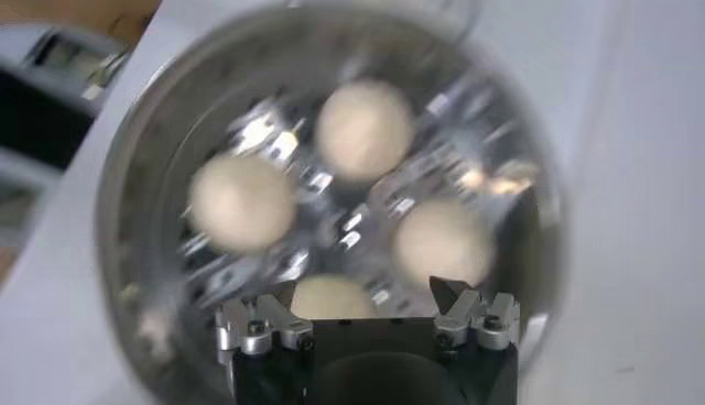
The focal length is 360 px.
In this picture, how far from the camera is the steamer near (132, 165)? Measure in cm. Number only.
22.7

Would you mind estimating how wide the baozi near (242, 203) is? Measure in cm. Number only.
7.4

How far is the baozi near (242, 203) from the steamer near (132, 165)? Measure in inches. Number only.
2.8

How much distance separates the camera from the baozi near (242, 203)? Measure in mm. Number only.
252

